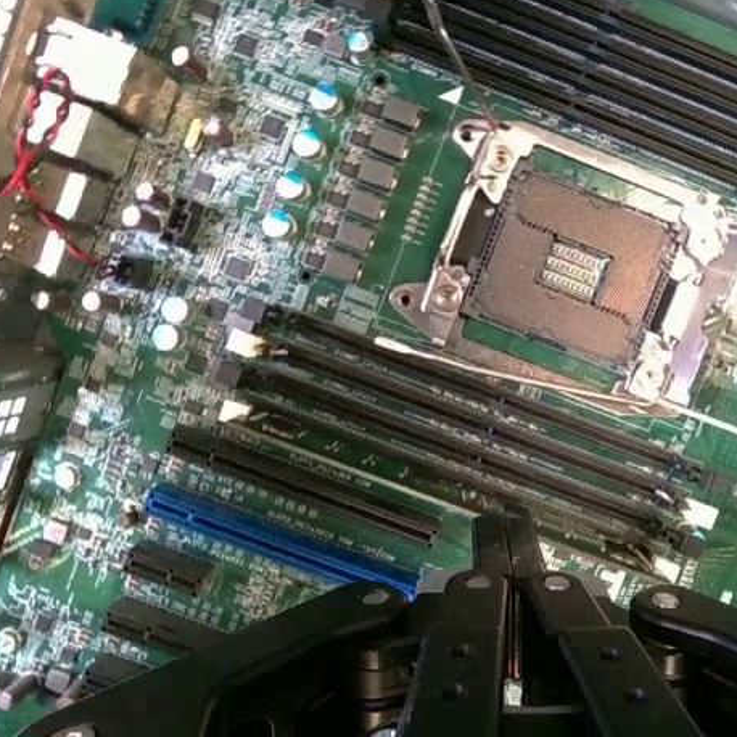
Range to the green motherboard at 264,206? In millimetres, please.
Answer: 202 millimetres.
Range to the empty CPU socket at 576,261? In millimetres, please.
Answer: 204 millimetres.
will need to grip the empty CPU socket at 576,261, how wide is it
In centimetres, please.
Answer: 5.7 centimetres.
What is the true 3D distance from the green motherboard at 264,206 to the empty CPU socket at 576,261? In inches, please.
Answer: 4.0 inches.
